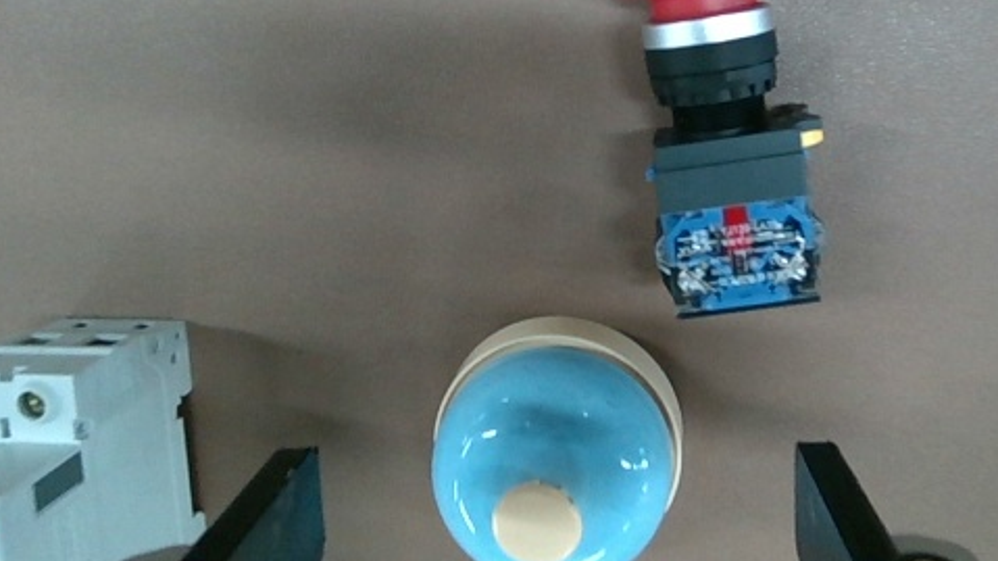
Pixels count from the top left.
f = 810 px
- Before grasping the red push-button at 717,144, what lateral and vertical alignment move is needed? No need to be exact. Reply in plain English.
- Translate 3 cm to the right and 6 cm up.
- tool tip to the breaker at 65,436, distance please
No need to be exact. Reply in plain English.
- Estimated at 11 cm.
